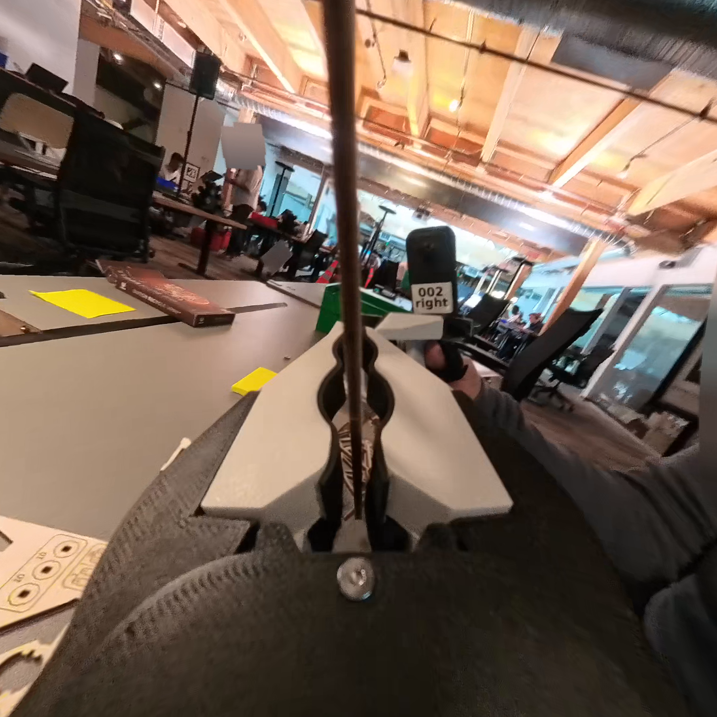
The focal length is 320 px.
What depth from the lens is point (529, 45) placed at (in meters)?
2.85

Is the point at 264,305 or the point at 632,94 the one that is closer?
the point at 264,305

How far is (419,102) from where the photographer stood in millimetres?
4759

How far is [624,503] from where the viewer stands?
1.014 ft

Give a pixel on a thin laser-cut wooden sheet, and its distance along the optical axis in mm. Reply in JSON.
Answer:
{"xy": [341, 187], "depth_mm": 60}

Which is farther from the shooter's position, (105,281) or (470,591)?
(105,281)

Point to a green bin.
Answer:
(333,306)

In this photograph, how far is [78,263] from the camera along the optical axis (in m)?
1.87

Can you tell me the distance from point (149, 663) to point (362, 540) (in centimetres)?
21.9

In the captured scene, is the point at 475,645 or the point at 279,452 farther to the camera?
the point at 279,452

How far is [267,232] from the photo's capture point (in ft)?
15.54

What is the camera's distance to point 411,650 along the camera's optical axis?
4.3 centimetres

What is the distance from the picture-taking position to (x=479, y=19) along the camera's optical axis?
325.0cm

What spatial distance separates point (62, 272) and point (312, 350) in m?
2.72

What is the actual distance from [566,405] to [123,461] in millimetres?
5844

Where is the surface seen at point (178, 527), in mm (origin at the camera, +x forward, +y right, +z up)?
(60, -34, -32)

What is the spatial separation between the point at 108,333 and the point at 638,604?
626mm

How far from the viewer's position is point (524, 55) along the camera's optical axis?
2.97 metres

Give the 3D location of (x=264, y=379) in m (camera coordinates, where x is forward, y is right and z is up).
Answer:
(0.406, -0.121, -0.026)
